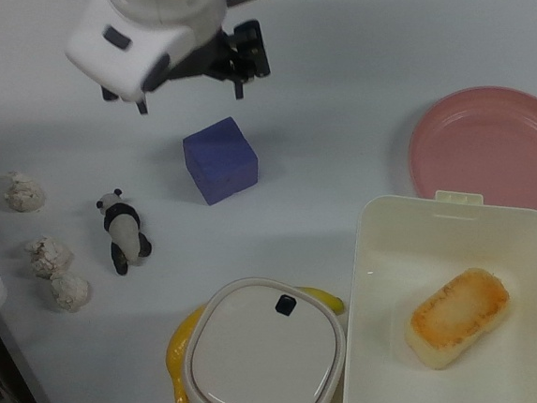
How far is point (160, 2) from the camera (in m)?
0.571
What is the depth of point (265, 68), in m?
0.753
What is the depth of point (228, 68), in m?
0.742
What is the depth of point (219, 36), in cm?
67.8
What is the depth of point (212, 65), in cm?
72.6
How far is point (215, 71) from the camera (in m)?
0.730
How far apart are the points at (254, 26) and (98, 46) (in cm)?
16.4
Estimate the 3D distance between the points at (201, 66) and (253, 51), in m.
0.057
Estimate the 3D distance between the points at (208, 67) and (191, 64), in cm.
5.0
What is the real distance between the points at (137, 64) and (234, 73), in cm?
16.8
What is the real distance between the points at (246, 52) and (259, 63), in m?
0.020
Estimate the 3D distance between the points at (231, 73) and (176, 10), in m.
0.166
